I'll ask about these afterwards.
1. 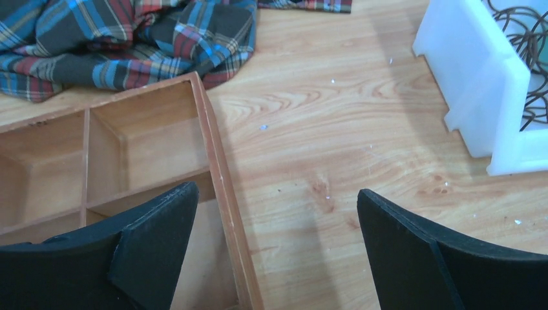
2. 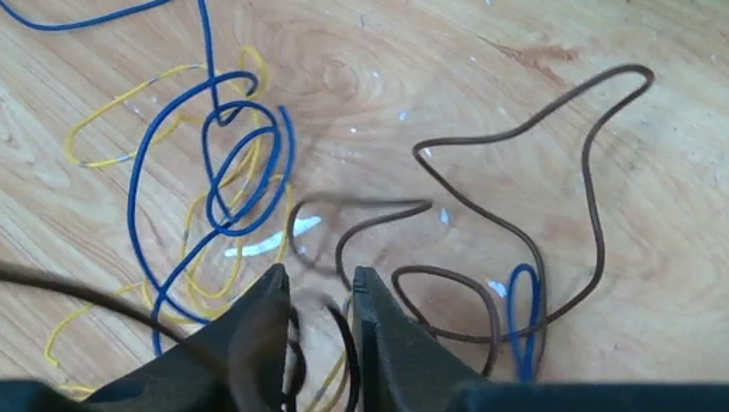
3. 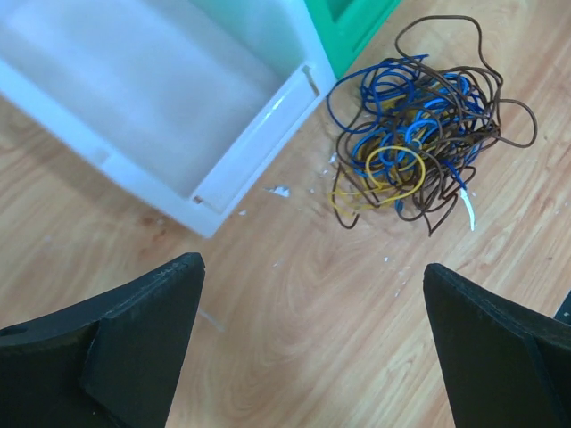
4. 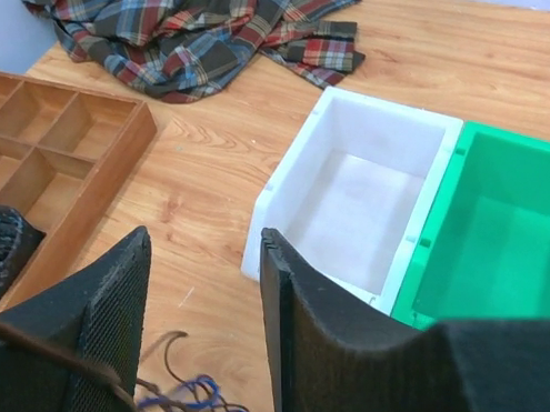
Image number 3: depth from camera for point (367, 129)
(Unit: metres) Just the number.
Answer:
0.258
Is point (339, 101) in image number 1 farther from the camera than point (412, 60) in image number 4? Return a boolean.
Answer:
false
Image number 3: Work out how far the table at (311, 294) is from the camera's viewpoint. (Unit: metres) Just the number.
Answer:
0.256
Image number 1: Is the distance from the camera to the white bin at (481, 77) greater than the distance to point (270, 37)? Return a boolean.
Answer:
false
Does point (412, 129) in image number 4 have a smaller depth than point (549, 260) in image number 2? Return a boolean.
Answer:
false
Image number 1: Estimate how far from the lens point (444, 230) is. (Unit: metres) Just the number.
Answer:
0.092
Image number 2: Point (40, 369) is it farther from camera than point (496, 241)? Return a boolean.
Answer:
true
